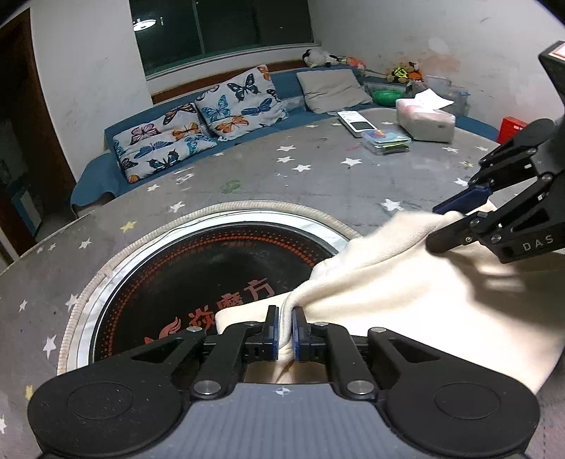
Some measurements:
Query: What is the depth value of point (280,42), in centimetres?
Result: It's roughly 230.2 cm from the lens.
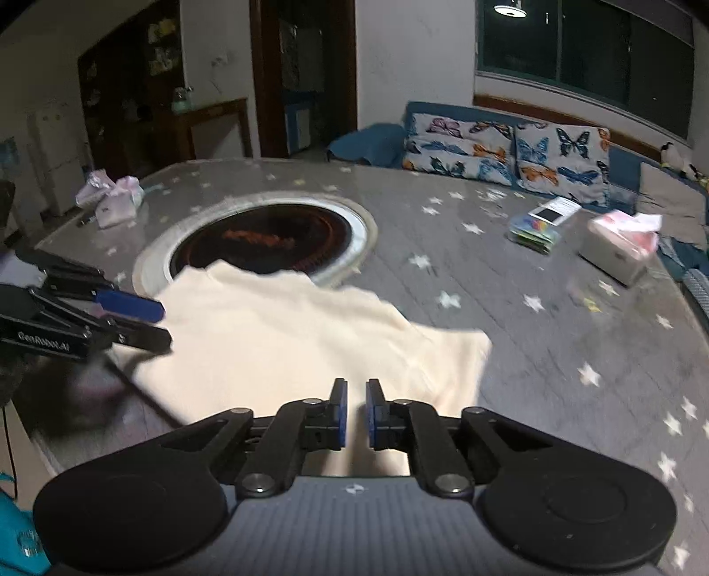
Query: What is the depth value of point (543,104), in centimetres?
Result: It's roughly 175.3 cm from the lens.
